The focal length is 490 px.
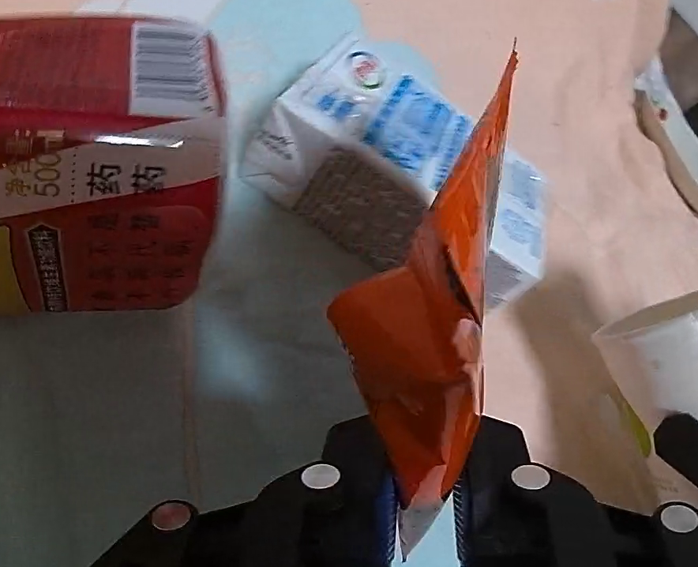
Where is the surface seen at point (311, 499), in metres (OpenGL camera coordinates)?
(-0.007, -0.036, -0.076)

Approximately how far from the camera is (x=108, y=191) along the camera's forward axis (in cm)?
8.4

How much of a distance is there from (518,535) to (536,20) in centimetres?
36.2

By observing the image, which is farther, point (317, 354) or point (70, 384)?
point (317, 354)

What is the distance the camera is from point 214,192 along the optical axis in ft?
0.313

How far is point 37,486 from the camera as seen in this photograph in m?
0.099

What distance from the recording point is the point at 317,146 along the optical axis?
14.8 cm

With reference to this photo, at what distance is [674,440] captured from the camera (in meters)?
0.128

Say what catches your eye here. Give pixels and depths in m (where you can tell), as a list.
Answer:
- bottle [3,168]
- milk carton [343,160]: 0.149 m

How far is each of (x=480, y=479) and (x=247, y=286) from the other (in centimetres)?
9.9

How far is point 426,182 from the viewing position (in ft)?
0.499

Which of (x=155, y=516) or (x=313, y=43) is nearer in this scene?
(x=155, y=516)

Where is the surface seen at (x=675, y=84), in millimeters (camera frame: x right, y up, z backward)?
(424, 264, -499)

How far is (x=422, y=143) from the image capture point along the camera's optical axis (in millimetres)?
162

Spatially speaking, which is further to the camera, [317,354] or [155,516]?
[317,354]

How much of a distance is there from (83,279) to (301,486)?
0.066 meters

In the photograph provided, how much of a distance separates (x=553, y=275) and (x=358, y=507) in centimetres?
18.8

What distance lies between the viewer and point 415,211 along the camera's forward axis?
0.503ft
